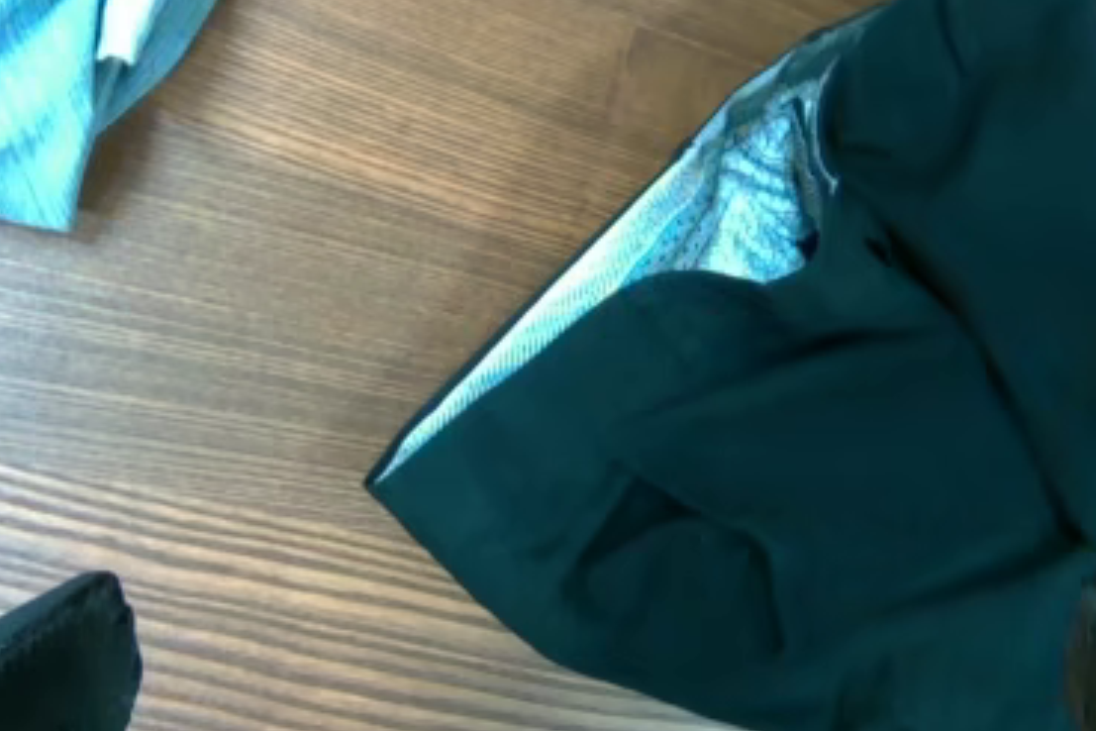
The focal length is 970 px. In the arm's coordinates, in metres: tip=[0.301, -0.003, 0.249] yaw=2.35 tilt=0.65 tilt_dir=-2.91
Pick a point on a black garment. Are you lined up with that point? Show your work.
Black garment: pixel (788, 500)
Where the gripper would land if it went straight down: (331, 436)
Offset right in the picture ≈ 0.177 m
Offset up in the picture ≈ -0.029 m
Picture right, in the arm's axes = (cos(yaw), sin(yaw)) = (cos(2.35), sin(2.35)) = (-0.703, 0.711)
Picture up, in the arm's axes = (-sin(yaw), cos(yaw)) = (-0.711, -0.703)
Move = offset right · picture right + offset up · picture up = 0.177 · (-0.703, 0.711) + (-0.029) · (-0.711, -0.703) = (-0.104, 0.146) m
Goal = tip + move = (0.301, -0.003) + (-0.104, 0.146) = (0.197, 0.143) m
Length of the move = √((-0.104)² + 0.146²) = 0.179 m
Lined up (within 0.02 m)? 0.179 ≥ 0.02, so no
